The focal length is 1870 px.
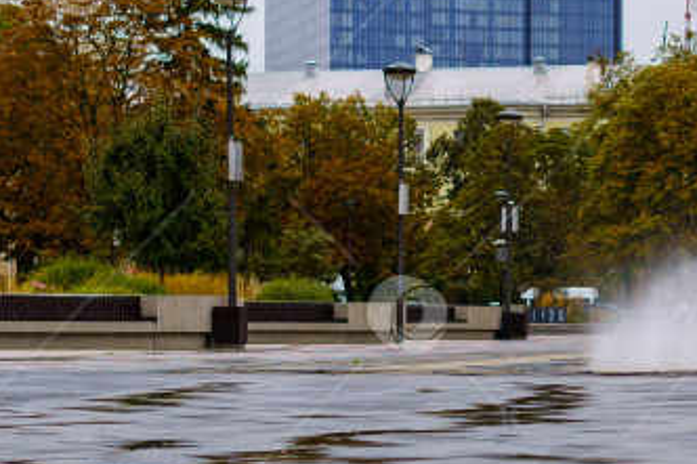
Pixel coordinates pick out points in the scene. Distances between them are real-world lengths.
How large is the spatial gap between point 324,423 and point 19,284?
96.7ft

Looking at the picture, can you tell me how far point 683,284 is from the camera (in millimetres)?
69997

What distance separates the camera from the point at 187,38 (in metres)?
66.1

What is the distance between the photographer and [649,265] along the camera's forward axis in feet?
232

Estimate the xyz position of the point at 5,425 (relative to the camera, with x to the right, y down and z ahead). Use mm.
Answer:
(-2622, 1481, 14703)

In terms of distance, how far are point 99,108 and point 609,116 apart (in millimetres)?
24808

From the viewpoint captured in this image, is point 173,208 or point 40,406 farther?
point 173,208

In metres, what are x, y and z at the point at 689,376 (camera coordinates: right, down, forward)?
(4.37, 1.87, 23.75)

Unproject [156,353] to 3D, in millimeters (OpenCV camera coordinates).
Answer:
(-3574, 2276, 35540)

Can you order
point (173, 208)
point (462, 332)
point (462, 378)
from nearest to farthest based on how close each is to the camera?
point (462, 378) → point (173, 208) → point (462, 332)

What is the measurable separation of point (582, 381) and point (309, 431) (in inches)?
382

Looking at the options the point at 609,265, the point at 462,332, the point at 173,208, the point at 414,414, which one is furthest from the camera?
the point at 609,265

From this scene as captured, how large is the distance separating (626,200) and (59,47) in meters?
22.8

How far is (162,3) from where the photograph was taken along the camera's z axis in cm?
6412

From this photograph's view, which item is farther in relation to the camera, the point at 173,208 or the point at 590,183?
the point at 590,183

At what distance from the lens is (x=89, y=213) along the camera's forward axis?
160 feet

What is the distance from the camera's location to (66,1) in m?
62.7

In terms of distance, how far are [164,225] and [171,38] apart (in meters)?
18.2

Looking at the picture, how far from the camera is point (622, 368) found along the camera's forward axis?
88.0 ft

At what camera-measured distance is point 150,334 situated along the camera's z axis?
38.5 m

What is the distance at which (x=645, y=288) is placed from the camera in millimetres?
73233

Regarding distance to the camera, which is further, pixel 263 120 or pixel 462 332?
pixel 263 120

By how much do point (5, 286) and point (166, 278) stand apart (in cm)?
369
